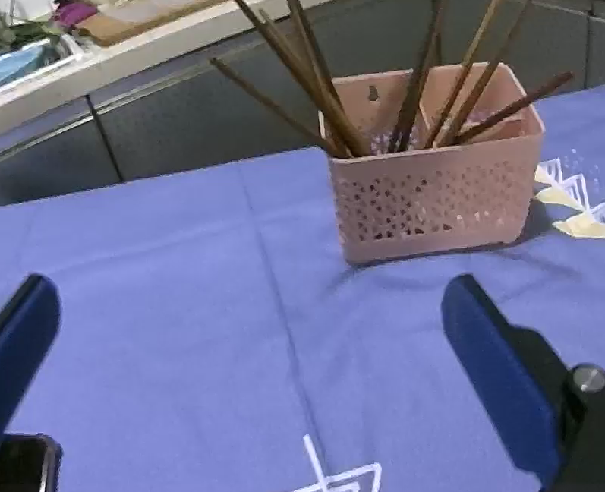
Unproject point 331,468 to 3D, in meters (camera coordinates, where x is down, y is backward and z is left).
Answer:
(0.137, -0.263, -0.020)

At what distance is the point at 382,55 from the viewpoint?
889 millimetres

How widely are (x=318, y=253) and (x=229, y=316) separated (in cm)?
9.3

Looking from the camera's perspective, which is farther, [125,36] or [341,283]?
[125,36]

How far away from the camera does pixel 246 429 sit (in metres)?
0.288

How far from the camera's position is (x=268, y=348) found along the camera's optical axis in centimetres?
33.3

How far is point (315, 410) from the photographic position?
29.3 centimetres

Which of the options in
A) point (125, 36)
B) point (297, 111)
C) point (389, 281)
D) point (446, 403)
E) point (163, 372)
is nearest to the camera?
point (446, 403)

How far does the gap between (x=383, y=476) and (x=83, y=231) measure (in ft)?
1.261

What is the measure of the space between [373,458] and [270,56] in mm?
672

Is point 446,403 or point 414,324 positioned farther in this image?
point 414,324

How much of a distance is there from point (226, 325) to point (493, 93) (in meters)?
0.290

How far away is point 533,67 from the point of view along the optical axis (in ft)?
2.602

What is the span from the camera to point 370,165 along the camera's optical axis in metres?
0.311

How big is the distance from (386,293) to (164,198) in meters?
0.272

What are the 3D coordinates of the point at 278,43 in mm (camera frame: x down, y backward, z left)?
(-125, -271, 14)

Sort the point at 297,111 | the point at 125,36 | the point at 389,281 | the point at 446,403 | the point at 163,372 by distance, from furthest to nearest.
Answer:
the point at 297,111 → the point at 125,36 → the point at 389,281 → the point at 163,372 → the point at 446,403

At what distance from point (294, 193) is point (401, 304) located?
17.6 centimetres

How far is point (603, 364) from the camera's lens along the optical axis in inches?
10.76

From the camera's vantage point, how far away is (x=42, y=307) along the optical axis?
96 millimetres

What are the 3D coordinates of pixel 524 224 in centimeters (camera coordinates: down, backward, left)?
(-1.2, -38.1, -19.6)

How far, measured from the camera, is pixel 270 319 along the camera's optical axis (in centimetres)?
35.2

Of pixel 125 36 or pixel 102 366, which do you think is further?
pixel 125 36
